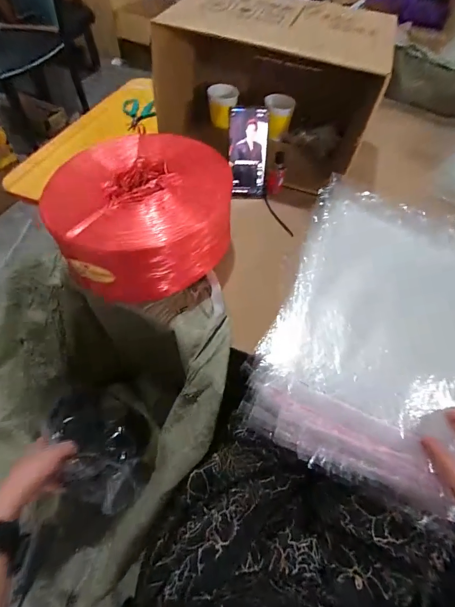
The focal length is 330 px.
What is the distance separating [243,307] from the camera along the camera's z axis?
0.64m

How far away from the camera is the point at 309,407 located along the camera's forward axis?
0.43m

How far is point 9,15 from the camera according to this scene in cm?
187.3

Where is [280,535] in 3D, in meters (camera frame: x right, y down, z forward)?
(0.064, 0.281, 0.404)

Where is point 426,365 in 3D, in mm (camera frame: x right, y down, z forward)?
(370, 114, 613)

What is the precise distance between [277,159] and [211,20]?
0.898ft

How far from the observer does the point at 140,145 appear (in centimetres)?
55.7

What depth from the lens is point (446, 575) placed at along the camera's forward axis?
1.241ft

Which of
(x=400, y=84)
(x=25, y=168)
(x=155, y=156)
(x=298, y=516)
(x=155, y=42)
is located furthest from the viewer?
(x=400, y=84)

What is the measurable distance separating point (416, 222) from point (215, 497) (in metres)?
0.61

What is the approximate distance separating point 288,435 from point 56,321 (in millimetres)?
525

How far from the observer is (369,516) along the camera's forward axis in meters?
0.45

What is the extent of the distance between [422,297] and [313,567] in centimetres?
48.7

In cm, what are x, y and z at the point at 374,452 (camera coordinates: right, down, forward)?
(18.7, 19.0, 42.2)

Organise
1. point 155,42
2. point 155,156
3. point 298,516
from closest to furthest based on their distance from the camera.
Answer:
1. point 298,516
2. point 155,156
3. point 155,42

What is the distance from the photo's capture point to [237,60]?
83.3cm

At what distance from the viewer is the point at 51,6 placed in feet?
5.81

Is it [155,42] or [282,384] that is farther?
[155,42]

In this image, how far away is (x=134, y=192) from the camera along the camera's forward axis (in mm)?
495

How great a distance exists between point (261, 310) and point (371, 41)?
54.8 centimetres

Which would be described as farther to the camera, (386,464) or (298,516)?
(298,516)

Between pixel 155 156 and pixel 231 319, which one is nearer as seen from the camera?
pixel 155 156

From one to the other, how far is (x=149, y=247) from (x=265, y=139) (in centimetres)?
33.3
